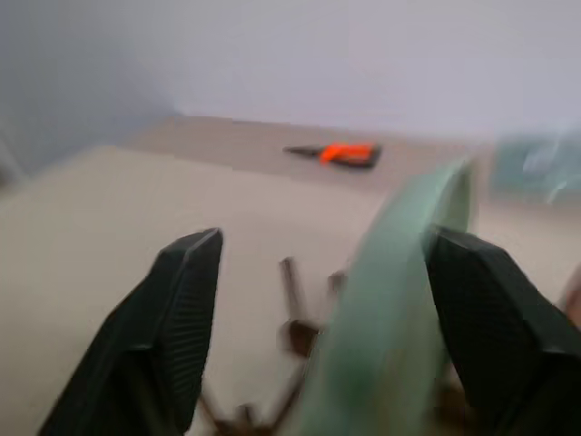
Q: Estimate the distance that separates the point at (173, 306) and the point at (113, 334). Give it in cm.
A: Around 1.1 cm.
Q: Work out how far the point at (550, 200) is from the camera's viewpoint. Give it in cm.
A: It's about 38.8 cm away.
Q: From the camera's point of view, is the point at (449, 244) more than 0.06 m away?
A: yep
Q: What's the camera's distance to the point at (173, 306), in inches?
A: Somewhere near 2.5 in.
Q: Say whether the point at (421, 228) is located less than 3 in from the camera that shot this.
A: nope
